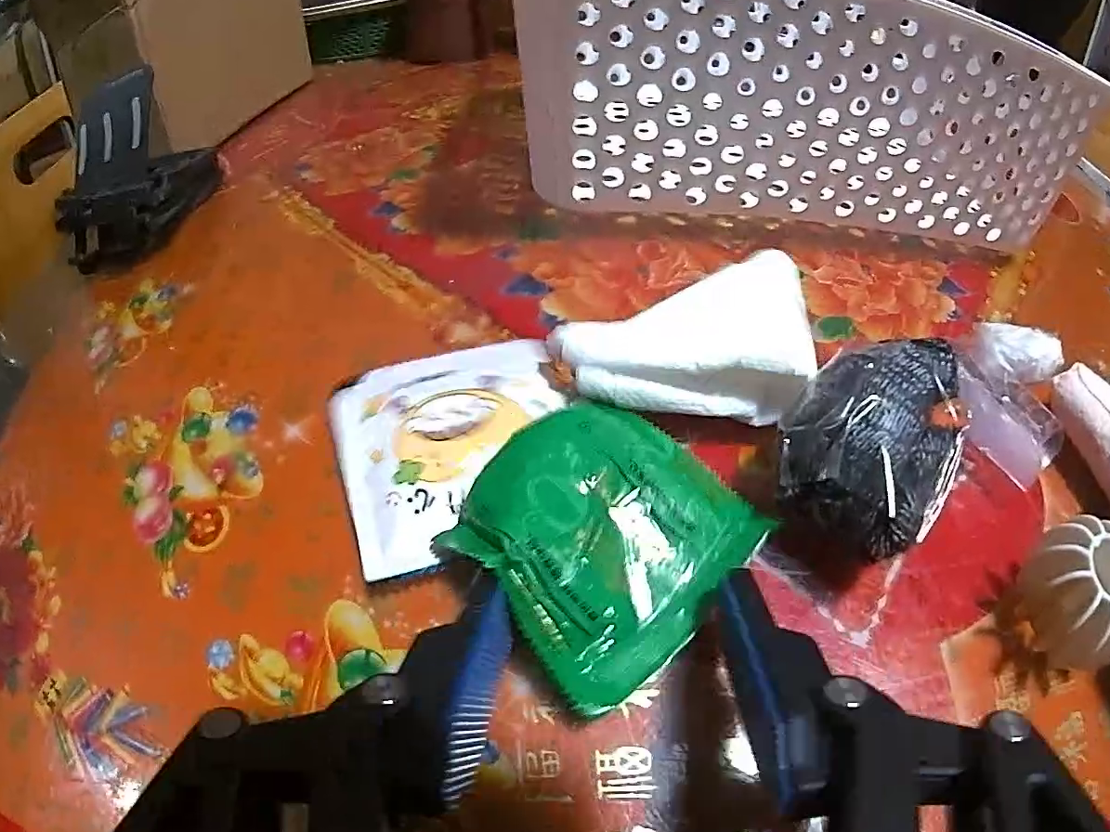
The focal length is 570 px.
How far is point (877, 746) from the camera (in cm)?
6.2
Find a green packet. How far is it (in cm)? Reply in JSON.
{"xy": [607, 534], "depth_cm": 12.1}
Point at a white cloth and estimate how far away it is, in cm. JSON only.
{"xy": [730, 349], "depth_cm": 15.6}
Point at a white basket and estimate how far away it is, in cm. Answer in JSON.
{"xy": [688, 77], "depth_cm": 17.4}
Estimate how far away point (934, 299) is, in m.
0.225
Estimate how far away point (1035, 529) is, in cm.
15.2
